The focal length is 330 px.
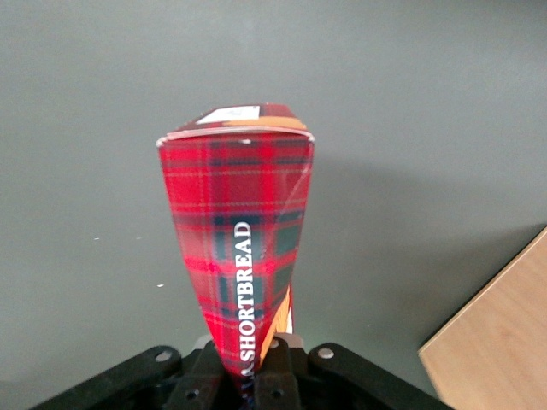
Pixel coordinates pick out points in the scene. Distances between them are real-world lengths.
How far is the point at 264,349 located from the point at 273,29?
49.2 centimetres

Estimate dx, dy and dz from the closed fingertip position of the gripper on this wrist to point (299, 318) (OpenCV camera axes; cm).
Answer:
(6.0, 17.1, 51.6)

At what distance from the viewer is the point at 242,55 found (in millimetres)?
500

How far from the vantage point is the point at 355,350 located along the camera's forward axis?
70.5 cm

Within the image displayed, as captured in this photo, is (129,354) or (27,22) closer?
(27,22)

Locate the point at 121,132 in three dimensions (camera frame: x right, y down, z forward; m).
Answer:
(-0.257, -0.128, 0.550)

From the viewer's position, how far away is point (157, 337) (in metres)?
0.711

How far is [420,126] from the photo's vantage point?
0.531 metres

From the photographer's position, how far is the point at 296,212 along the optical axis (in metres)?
0.085

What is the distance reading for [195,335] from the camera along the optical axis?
0.705 m

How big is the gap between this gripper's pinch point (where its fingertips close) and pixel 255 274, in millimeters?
86

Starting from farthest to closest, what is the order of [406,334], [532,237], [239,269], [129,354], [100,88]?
[129,354] → [406,334] → [532,237] → [100,88] → [239,269]

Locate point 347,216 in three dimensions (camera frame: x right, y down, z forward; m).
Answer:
(0.128, 0.013, 0.594)

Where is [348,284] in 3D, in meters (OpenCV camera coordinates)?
(0.141, 0.145, 0.645)

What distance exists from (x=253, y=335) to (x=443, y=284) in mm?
646

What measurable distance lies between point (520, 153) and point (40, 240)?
0.872 m

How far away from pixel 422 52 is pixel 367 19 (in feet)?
0.319

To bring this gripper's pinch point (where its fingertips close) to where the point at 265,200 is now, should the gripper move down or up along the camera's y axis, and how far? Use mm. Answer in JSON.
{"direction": "up", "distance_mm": 55}

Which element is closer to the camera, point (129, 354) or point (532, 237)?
point (532, 237)

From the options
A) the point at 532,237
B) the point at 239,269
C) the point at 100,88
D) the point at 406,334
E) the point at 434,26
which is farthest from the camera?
the point at 406,334

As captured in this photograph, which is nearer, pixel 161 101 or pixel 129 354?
pixel 161 101

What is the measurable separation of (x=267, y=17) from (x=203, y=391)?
0.512 metres

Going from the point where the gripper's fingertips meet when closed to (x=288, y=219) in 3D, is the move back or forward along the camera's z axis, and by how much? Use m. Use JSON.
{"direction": "back", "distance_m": 0.080}

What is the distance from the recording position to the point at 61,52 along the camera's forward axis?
0.506 metres

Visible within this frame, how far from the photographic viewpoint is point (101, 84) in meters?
0.522

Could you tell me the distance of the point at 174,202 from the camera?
0.082 meters

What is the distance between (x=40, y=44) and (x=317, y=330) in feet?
2.290
